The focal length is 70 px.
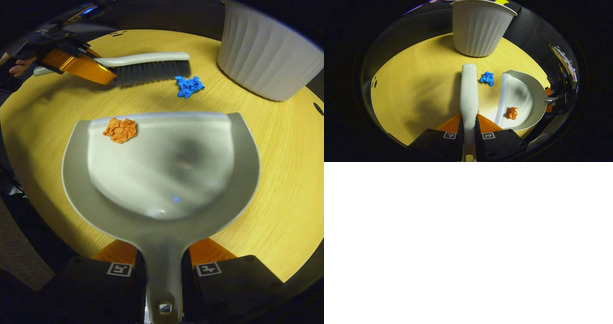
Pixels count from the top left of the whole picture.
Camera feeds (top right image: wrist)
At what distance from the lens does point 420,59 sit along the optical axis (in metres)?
0.264

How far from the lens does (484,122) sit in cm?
10.4

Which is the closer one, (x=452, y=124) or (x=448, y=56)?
(x=452, y=124)

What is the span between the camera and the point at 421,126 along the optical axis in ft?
0.465

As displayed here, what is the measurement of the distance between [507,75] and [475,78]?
15.5 cm

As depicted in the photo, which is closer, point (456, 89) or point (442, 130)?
point (442, 130)

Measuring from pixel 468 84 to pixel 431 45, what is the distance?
0.352 metres

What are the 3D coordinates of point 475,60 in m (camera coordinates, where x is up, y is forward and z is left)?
(0.100, 0.268, -0.028)

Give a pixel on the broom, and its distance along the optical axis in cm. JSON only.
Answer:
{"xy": [469, 90], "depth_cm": 13.7}

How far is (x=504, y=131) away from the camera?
65 mm

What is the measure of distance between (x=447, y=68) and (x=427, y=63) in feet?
0.324

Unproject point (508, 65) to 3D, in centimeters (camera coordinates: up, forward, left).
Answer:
(8.3, 26.9, -17.1)

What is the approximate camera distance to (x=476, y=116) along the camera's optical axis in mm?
115

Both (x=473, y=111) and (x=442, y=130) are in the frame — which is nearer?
(x=442, y=130)

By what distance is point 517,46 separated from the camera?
592 millimetres

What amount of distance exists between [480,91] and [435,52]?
0.928ft

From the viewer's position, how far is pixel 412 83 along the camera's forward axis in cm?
20.8

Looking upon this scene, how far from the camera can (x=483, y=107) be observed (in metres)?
0.183
